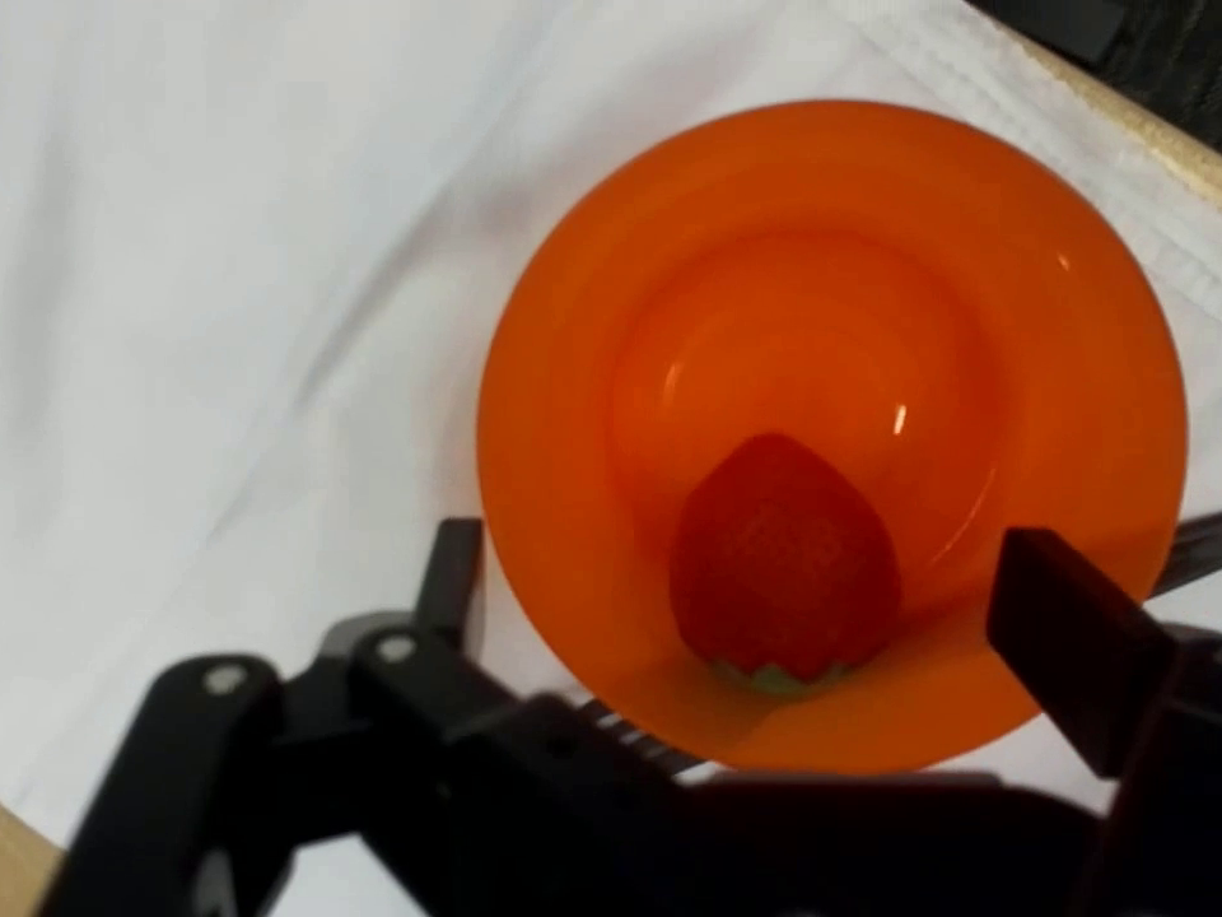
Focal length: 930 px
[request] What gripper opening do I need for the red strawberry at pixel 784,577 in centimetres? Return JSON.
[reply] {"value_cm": 4.6}
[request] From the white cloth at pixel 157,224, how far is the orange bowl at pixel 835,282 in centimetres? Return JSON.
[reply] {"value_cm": 16.4}
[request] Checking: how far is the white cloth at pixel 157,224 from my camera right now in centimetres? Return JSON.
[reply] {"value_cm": 23.2}
